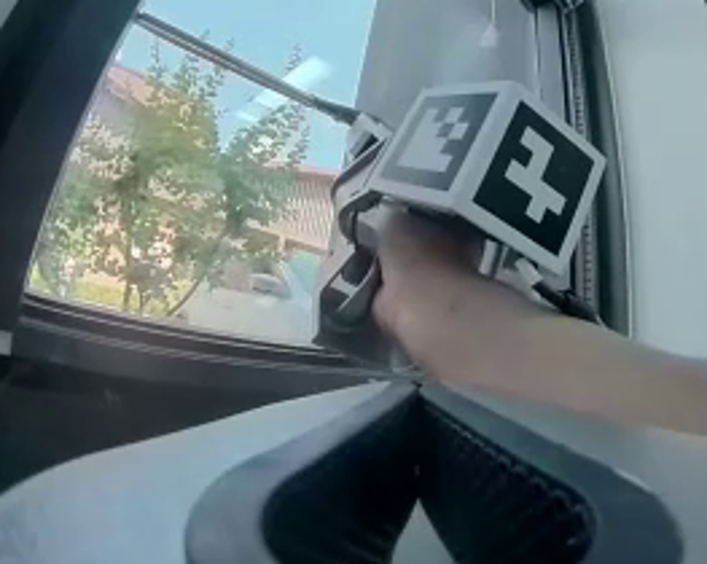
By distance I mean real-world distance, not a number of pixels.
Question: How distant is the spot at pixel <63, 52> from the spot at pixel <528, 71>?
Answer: Roughly 80.2 cm.

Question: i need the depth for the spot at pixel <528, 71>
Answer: Roughly 69.8 cm.

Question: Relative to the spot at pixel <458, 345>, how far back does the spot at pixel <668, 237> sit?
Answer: Roughly 35.3 cm.

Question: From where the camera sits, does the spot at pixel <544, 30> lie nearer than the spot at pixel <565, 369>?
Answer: No.

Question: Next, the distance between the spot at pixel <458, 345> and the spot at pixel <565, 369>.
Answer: Roughly 4.9 cm.

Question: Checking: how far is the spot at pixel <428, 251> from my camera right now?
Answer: Roughly 20.2 cm.

